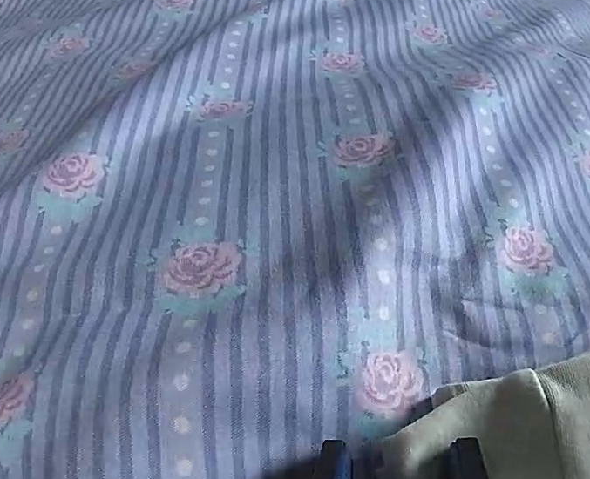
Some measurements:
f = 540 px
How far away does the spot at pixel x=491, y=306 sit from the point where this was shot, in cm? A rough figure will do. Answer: 14
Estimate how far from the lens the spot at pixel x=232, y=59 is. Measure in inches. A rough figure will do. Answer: 9
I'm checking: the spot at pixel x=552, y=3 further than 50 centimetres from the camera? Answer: No.
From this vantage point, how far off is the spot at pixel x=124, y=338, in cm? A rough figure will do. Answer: 13
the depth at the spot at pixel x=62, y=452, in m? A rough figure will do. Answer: 0.11
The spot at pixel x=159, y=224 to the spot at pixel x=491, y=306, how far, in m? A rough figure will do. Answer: 0.10
